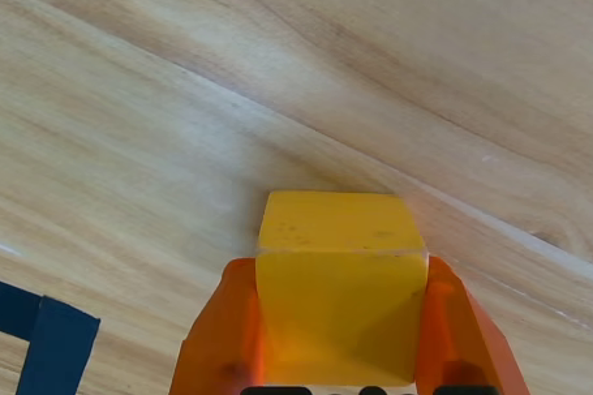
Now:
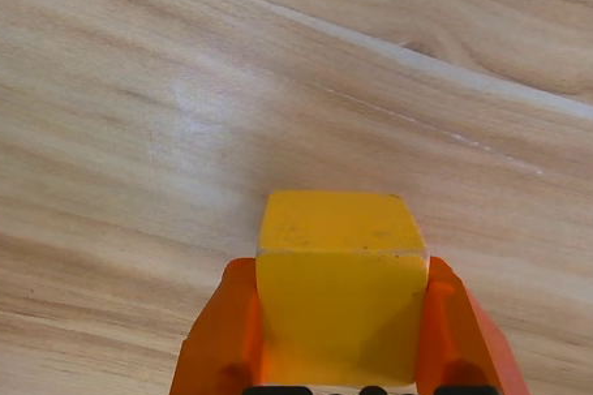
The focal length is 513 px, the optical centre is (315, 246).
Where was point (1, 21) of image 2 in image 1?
[166, 159]
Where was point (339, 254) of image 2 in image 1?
moved
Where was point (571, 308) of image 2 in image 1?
out of view
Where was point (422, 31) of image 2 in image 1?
[554, 223]
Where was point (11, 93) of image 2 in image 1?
[157, 219]
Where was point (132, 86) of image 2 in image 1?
hidden
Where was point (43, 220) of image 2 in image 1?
[157, 329]
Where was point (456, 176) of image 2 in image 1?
[553, 343]
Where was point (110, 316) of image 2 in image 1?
out of view
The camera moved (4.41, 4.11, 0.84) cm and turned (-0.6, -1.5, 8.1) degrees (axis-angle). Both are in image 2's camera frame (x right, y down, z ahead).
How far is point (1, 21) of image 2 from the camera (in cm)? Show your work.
Match in image 1: (166, 159)
Lens distortion: small
With the camera's turn undone = (166, 159) rotated by (0.6, 1.5, -8.1) degrees = (169, 175)
Parallax in x = 169 - 1 = 168 px
Pixels from centre = 169 - 315 = -146 px
Depth = (focal length * move right - pixels from centre * move ahead) / parallax = (513 * 4.41 - (-146) * 0.84) / 168 = (2262.33 - (-122.64)) / 168 = 2384.97 / 168 = 14.2 cm
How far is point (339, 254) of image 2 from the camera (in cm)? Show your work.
Match in image 1: it moved, so can't triangulate
Depth by eye: about 11.8 cm
